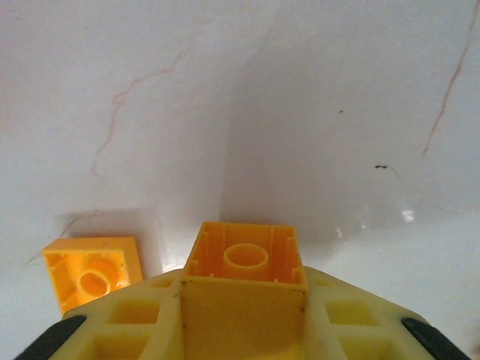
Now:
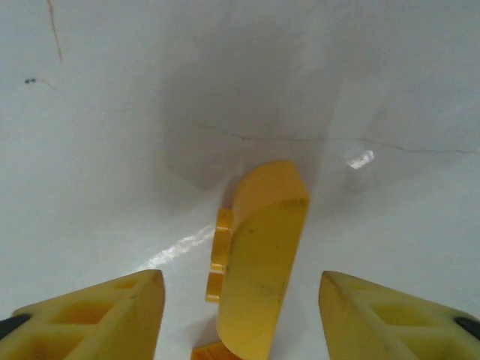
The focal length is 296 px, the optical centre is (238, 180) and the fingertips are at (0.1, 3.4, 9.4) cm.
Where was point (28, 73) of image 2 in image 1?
[383, 160]
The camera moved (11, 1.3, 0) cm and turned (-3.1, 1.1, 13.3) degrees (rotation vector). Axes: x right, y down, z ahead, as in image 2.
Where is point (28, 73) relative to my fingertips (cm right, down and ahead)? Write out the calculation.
Match in image 1: (383, 160)
Lens distortion: small
Without the rotation = (383, 160) rotated by (3.1, -1.1, -13.3) degrees = (367, 112)
Disparity in x = 367 - 28 = 339 px
Pixels from centre = 367 - 238 = 129 px
Depth = (focal length * move right - pixels from centre * move ahead) / disparity = (296 * 11 - 129 * 0) / 339 = (3256 - 0) / 339 = 3256 / 339 = 9.6 cm
Right of the camera = (x - centre x) * depth / focal length = (28 - 238) * 9.6 / 296 = -6.8 cm
Down from the camera = (y - centre y) * depth / focal length = (73 - 180) * 9.6 / 296 = -3.5 cm
Offset = (right, down, depth) - fingertips = (-6.8, -3.5, 9.6) - (0.1, 3.4, 9.4) = (-6.9, -6.9, 0.2) cm
Between the fingers? no
